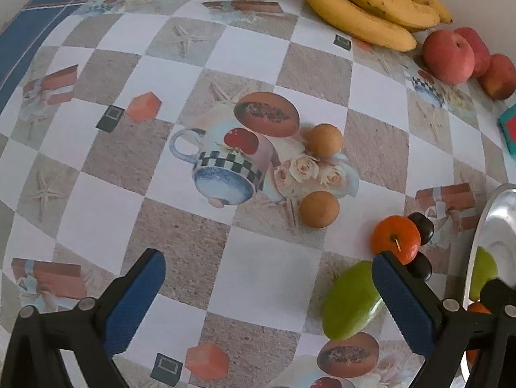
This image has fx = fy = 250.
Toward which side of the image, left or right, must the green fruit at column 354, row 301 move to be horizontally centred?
Left.
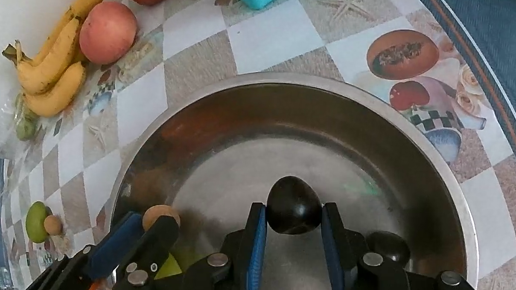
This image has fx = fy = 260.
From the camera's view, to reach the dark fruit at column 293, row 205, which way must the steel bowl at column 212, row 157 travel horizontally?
Right.
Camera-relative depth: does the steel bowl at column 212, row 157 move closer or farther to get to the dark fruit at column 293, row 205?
Closer.
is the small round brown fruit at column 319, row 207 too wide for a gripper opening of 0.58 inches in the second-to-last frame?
Yes.
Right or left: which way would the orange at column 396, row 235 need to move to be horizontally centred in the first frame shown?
Left.
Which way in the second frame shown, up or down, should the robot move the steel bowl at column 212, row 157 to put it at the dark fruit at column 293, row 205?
Down.
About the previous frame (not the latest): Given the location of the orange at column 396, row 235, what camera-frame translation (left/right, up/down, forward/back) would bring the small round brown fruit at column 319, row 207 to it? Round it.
Right by 2 inches, then down by 1 inch, then back by 0 inches.
